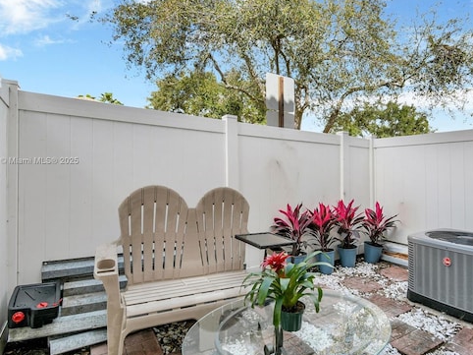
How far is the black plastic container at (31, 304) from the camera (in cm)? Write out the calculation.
Opposite edges: (8, 304), (60, 304)
Physical size ~ 34.1 cm
Apparent size = 60 - 8 = 52 px
Focal length ~ 300 px
Depth = focal length * physical size / apparent size = 300 * 34.1 / 52 = 196.7 cm
